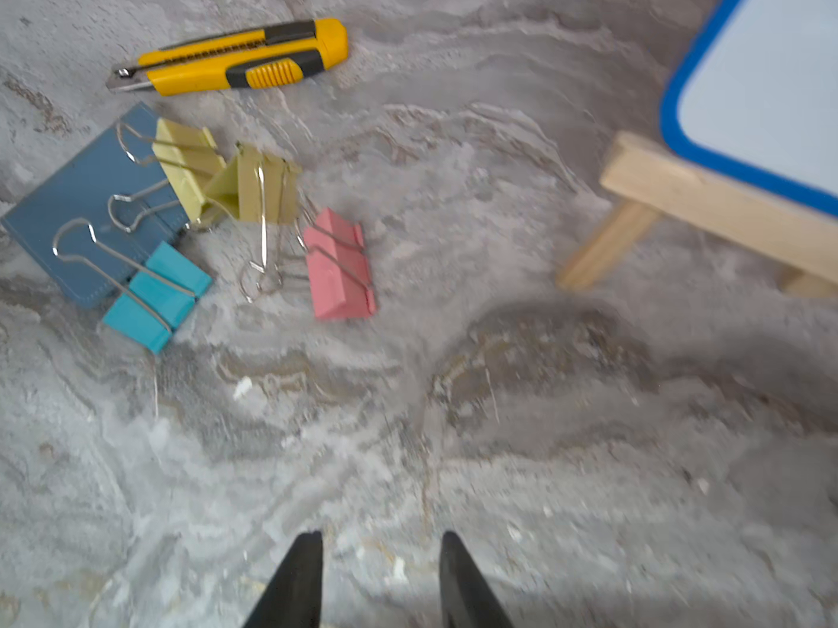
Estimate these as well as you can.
Prompt: Toward which side of the frame must the pink clip be moved to get to the whiteboard @ (819,93)? Choose left or right.
(A) right (B) left
Response: A

Prompt: Would a robot that picked up the pink clip and carried it to the whiteboard @ (819,93) need to move it farther from the camera or closer to the camera?
(A) closer (B) farther
Response: A

